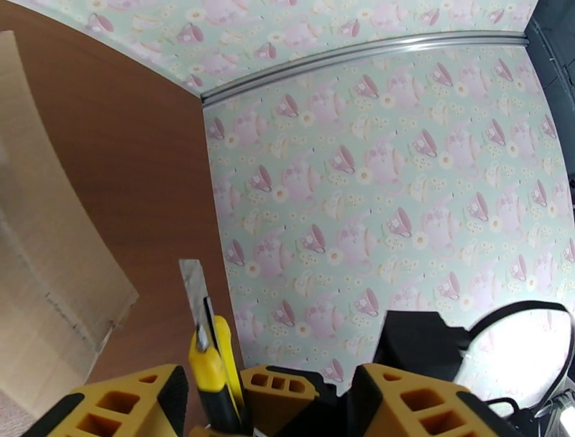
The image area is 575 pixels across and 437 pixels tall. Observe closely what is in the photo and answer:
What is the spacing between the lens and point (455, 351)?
3.97 inches

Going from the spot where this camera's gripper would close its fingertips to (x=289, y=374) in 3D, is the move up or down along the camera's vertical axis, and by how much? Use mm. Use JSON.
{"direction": "down", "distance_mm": 47}

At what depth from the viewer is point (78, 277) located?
6.47 inches

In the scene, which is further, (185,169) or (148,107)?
(185,169)

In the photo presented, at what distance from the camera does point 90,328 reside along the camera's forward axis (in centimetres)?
16.0

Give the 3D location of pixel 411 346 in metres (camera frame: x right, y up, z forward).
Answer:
(0.057, -0.049, 0.107)

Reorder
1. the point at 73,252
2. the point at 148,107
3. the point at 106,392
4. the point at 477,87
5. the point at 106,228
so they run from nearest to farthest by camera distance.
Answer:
the point at 106,392
the point at 73,252
the point at 106,228
the point at 148,107
the point at 477,87

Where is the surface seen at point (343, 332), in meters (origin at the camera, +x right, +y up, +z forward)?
(0.164, -0.245, 0.659)

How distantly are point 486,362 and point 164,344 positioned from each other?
2.352 feet

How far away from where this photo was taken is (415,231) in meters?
0.61

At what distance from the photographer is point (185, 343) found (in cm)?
48.6

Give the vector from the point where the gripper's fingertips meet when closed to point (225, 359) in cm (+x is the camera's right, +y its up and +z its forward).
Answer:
(-2.4, -1.3, 3.8)

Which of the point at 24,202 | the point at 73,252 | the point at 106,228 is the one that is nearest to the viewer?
the point at 24,202

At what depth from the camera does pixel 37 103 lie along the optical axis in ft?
0.87

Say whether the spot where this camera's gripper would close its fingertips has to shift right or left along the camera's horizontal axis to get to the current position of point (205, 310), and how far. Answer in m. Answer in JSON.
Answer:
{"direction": "left", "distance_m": 0.030}

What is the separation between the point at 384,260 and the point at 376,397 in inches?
23.96

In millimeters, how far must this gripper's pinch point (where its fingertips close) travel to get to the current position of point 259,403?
97

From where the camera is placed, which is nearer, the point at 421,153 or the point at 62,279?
the point at 62,279

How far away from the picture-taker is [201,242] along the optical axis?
60.2 centimetres

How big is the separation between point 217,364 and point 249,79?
0.73 m

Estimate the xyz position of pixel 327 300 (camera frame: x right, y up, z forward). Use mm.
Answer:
(126, -170, 675)

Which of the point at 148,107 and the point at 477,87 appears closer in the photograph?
the point at 148,107

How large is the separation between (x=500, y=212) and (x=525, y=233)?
95 millimetres

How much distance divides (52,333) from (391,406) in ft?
0.56

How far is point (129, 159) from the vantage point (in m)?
0.44

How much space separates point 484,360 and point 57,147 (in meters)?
0.93

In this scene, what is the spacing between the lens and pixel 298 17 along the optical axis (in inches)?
19.48
